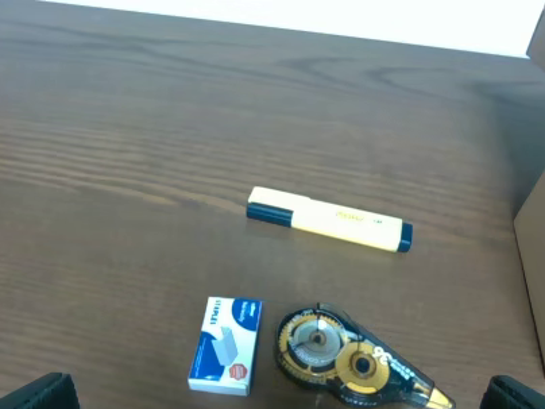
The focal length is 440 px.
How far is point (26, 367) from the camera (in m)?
0.231
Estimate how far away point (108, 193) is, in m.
0.327
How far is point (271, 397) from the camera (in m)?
0.228
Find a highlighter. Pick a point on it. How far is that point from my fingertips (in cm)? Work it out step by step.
Where the fingertips would meet: at (270, 399), depth: about 9.5 cm
Highlighter: at (282, 208), depth: about 30.8 cm
Forward = object depth - fingertip depth = 30.8 - 9.5 = 21.3 cm
Right of the fingertips: about 0.6 cm
Down from the fingertips: about -5.9 cm
Total distance = sqrt(forward^2 + right^2 + down^2) = sqrt(21.3^2 + 0.6^2 + (-5.9)^2) = 22.1 cm
